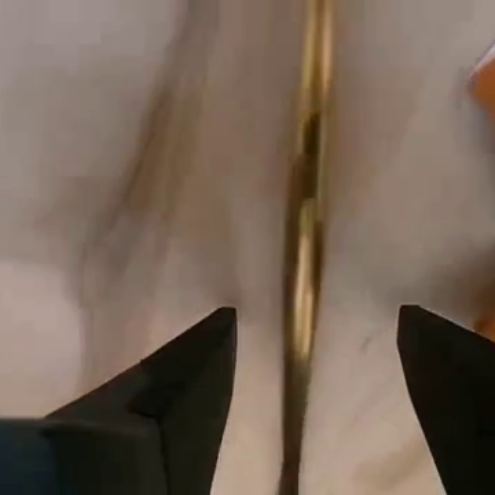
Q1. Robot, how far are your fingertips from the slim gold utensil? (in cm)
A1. 2.0

